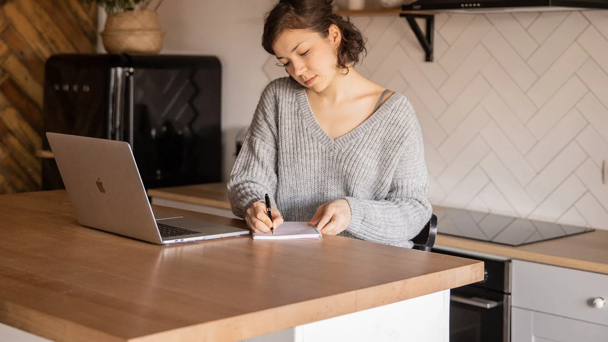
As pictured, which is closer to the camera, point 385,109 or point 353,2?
point 385,109

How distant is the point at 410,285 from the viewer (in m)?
1.22

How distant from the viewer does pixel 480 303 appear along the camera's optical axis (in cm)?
215

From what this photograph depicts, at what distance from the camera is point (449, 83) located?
2.79 meters

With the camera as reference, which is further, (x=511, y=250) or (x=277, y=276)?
(x=511, y=250)

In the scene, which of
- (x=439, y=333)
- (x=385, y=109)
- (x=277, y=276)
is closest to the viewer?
(x=277, y=276)

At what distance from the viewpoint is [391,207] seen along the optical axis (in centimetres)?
182

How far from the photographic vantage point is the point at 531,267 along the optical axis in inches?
81.0

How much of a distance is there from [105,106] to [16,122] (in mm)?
838

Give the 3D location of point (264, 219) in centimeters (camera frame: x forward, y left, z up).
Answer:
(161, 9, -11)

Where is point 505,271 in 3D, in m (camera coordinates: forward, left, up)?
(2.12, -0.61, -0.30)

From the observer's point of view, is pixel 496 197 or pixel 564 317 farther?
pixel 496 197

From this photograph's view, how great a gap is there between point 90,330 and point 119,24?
2.74 m

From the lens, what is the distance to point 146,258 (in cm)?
133

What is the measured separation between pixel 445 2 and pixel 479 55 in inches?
18.0

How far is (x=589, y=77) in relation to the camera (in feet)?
7.92

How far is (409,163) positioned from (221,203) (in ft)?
3.65

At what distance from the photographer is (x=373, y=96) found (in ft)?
6.58

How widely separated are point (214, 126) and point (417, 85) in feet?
3.74

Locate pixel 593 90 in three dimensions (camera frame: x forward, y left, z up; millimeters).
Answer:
(2412, -1002, 278)

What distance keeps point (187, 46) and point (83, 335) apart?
9.82ft

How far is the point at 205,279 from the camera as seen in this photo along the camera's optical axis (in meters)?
1.17

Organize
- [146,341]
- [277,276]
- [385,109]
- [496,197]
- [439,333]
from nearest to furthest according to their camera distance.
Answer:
[146,341], [277,276], [439,333], [385,109], [496,197]
